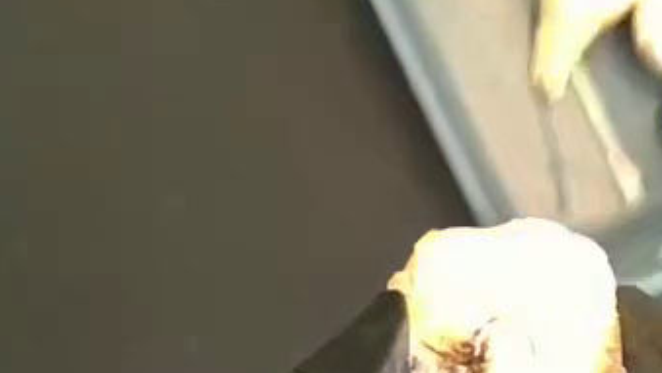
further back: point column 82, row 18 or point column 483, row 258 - Point column 82, row 18.
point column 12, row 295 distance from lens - 0.29 m.
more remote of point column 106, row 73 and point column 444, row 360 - Point column 106, row 73.
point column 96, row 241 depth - 0.28 m.
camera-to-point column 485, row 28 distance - 0.26 m.
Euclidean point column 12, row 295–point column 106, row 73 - 0.10 m.
